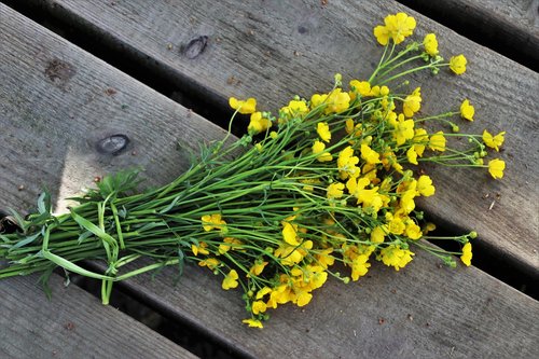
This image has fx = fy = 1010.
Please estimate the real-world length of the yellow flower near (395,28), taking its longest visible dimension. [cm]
around 2.6 cm
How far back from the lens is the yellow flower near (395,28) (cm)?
around 63.4 cm
